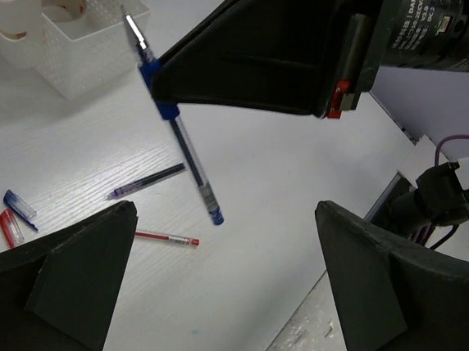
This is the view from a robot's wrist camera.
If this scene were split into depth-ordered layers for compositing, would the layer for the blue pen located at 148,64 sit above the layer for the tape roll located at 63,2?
yes
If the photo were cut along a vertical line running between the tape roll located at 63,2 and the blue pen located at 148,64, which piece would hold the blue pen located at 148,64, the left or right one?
right
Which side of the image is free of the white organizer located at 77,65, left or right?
right
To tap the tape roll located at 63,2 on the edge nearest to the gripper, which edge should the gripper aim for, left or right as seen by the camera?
right
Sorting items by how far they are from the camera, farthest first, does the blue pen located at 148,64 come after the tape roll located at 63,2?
yes
